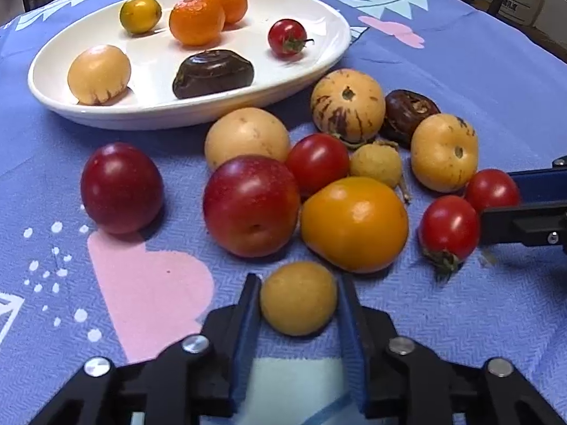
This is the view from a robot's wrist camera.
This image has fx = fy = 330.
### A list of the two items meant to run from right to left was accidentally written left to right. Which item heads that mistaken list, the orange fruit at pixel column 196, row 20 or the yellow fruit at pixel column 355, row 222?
The orange fruit

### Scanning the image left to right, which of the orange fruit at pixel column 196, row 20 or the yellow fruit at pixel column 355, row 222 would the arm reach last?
The yellow fruit

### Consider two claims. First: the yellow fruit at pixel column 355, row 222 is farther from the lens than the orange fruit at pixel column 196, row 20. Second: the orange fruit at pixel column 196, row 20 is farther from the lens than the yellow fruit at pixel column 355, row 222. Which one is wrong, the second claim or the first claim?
The first claim

